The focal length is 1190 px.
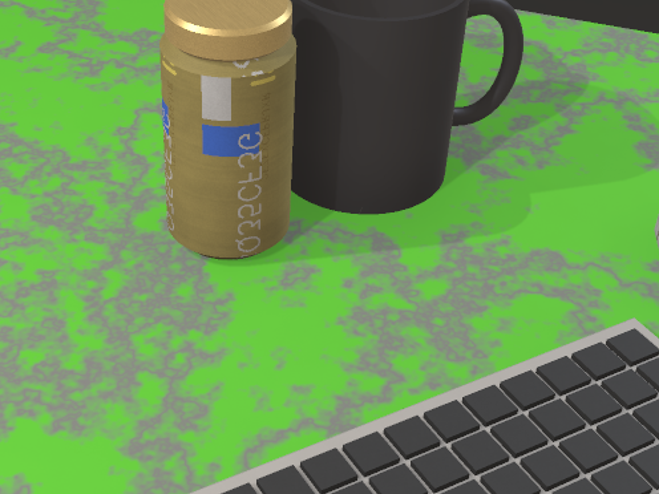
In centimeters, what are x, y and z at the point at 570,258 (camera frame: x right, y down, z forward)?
(11.8, 0.6, 58.9)

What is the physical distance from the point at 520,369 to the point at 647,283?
0.109 metres

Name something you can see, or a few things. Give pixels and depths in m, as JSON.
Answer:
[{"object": "mug", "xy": [383, 71], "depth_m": 0.560}, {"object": "jar", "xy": [227, 114], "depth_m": 0.518}]

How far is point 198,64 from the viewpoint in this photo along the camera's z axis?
0.509m

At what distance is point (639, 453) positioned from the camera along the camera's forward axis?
1.522ft

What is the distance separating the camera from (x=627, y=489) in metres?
0.449

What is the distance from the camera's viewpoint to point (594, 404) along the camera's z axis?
484mm

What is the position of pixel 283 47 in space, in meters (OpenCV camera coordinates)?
(-0.020, -0.087, 0.522)

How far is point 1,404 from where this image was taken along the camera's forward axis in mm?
488

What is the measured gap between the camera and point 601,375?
1.636 ft

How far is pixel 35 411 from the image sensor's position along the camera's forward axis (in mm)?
486

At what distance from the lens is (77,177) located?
62.3 centimetres
